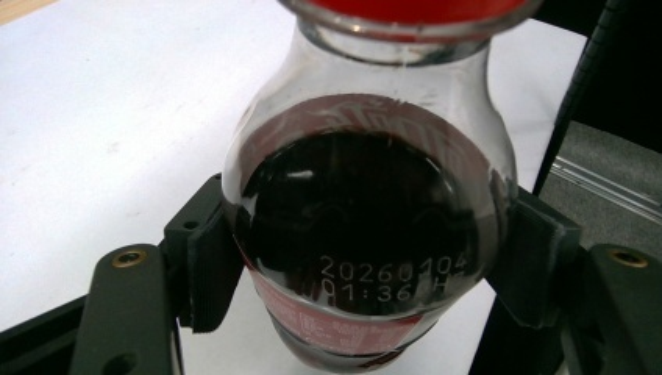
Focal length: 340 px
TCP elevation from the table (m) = 0.107
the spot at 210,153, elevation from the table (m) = 0.000
